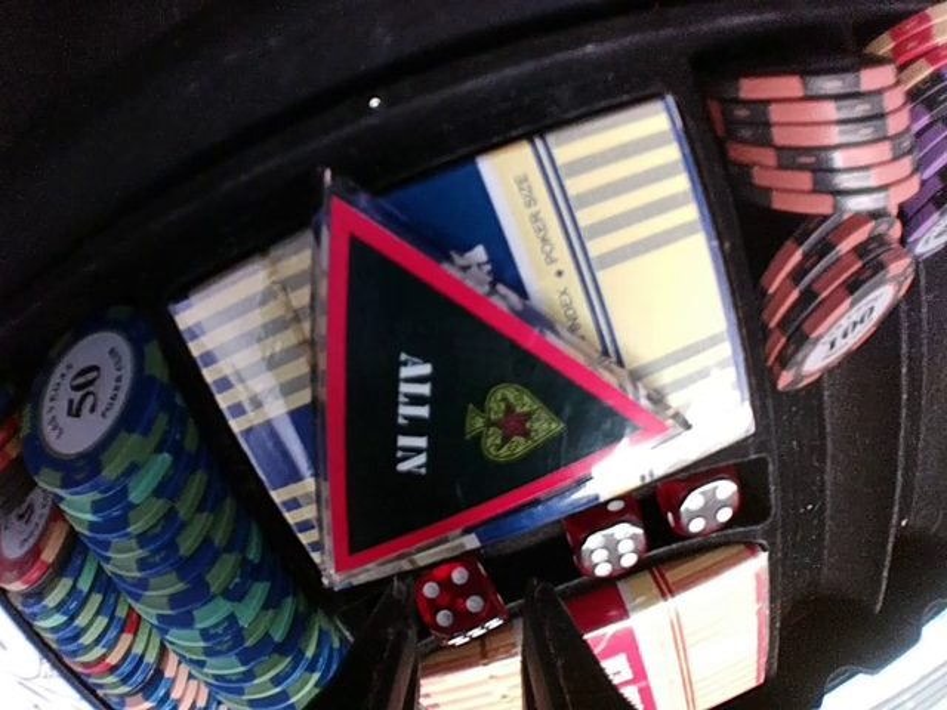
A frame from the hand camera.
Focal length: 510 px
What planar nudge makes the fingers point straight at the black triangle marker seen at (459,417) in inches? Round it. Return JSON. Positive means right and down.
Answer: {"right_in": 0, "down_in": -2}
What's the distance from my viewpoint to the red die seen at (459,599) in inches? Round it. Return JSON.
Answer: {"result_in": 4}
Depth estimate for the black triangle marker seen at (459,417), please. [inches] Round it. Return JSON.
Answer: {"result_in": 3}
